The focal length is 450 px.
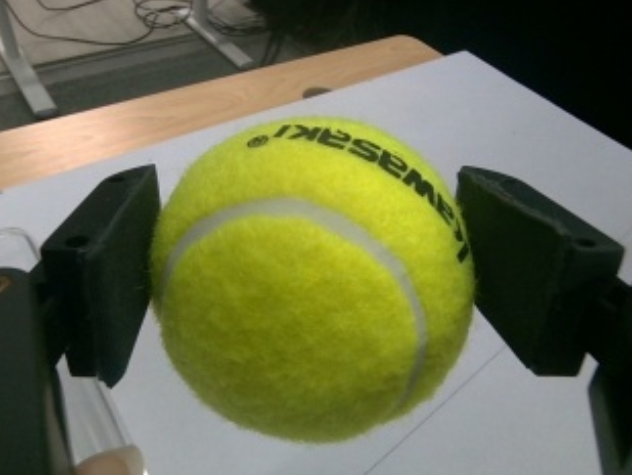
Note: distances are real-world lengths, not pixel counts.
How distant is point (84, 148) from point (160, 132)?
0.07 m

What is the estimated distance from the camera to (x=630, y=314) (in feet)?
0.24

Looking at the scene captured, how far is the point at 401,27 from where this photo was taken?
4.430 feet

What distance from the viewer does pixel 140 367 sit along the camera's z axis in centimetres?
25.0

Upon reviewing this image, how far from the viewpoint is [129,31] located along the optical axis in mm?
1875

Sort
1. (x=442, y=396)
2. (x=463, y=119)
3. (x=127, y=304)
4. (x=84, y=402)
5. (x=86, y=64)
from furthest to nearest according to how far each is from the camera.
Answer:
(x=86, y=64)
(x=463, y=119)
(x=442, y=396)
(x=84, y=402)
(x=127, y=304)

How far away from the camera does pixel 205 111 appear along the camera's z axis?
1.525 feet

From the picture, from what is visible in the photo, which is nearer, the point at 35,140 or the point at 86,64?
the point at 35,140

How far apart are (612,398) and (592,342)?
0.035 feet

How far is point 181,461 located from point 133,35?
205.2 centimetres

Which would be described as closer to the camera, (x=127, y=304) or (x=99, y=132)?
(x=127, y=304)

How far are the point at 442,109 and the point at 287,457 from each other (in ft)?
1.38

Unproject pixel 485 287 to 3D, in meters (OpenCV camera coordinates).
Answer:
(0.037, 0.011, 0.100)

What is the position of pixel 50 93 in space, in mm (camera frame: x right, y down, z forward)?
(-934, -507, 1475)

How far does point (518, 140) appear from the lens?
0.51 m

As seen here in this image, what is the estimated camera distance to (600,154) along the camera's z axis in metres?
0.53

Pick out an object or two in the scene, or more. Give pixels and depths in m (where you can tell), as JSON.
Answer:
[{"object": "tennis ball", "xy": [309, 275]}, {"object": "white table", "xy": [559, 121], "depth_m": 0.558}]

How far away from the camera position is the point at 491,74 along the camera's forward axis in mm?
610
